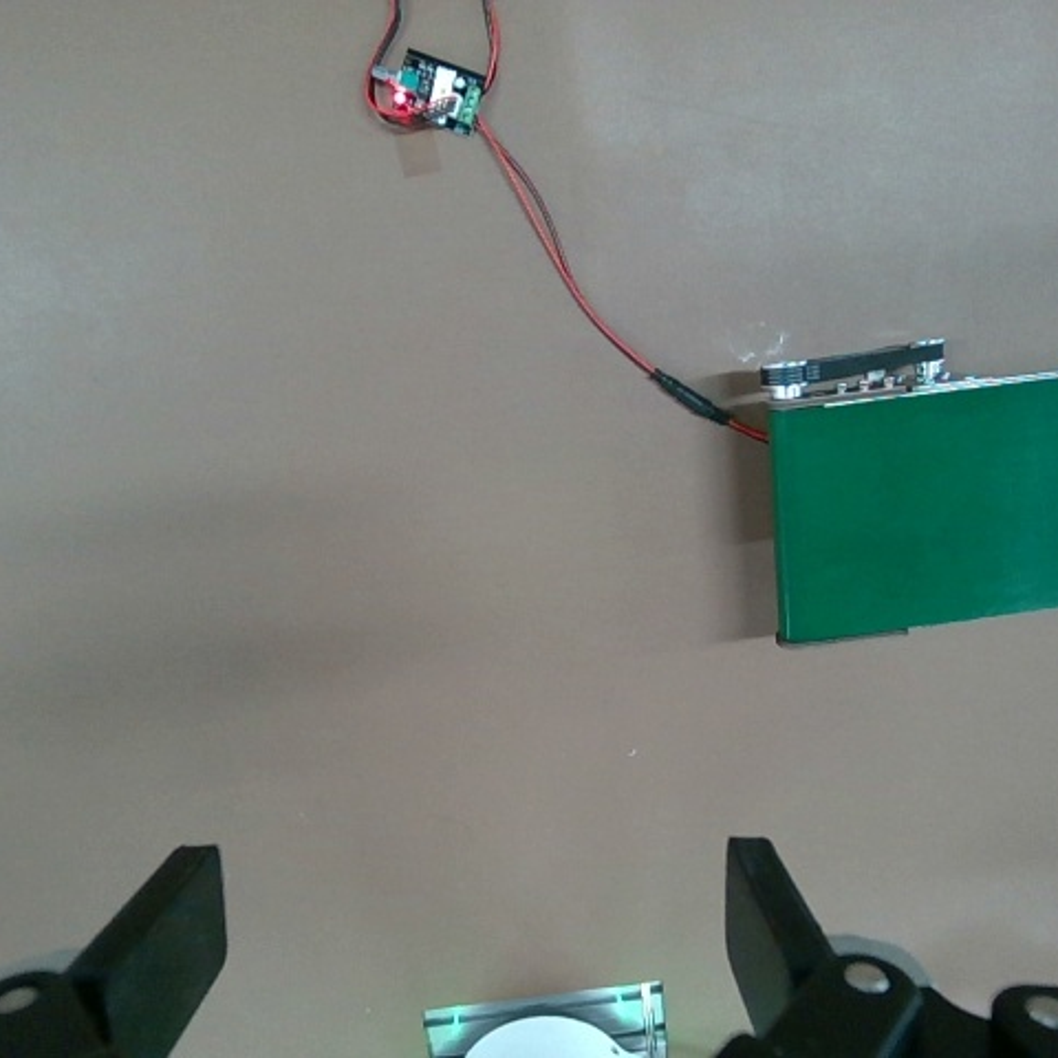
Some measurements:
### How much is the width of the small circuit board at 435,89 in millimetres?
34

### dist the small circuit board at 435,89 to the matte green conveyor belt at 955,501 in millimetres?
400

